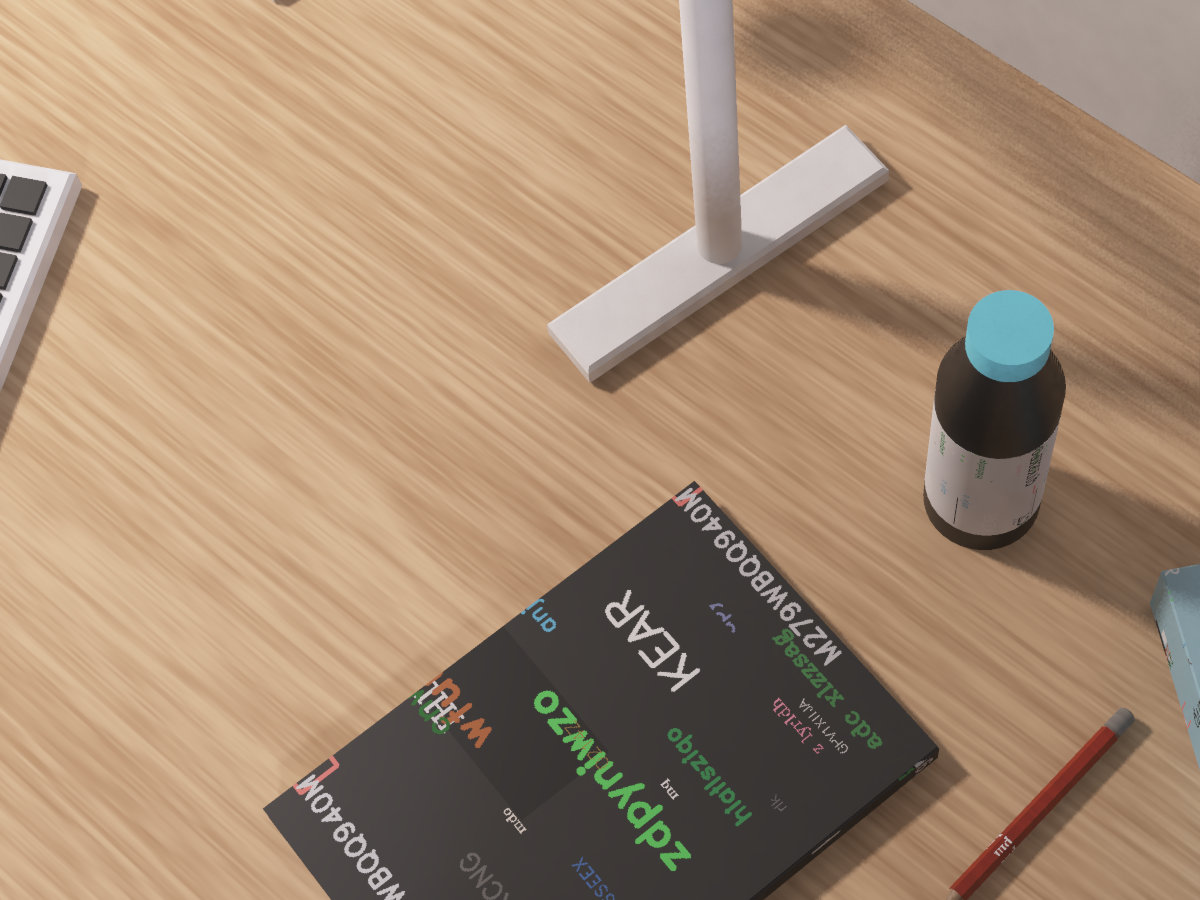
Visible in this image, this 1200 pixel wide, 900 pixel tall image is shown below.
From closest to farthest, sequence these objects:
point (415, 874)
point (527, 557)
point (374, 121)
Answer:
point (415, 874)
point (527, 557)
point (374, 121)

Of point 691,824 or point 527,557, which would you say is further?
point 527,557

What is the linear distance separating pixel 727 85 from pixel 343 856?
32.6 centimetres

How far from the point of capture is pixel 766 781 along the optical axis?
0.904 metres

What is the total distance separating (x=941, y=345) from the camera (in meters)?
0.992

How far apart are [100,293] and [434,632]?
0.222 meters

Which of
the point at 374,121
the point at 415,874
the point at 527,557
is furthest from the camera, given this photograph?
the point at 374,121

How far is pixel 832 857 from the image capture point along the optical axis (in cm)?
90.1

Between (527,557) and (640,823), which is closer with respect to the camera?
(640,823)

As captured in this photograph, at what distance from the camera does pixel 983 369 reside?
0.836m

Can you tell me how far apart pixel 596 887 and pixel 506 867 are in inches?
1.39

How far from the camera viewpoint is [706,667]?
3.036 feet

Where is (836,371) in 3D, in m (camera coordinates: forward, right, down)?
(0.990, 0.099, -0.033)

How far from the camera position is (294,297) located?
1.025 meters

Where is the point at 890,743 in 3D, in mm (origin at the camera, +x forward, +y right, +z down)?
(907, 111, 112)

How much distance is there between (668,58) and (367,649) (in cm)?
30.6

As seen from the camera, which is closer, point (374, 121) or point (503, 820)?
point (503, 820)

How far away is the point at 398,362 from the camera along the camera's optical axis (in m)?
1.008

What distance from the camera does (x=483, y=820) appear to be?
90.5cm

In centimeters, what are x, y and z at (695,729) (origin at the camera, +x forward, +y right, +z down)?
(91.5, 3.7, 10.8)

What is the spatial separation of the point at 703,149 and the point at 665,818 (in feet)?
0.850

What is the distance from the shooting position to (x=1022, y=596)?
0.941 meters

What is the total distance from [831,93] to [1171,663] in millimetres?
299
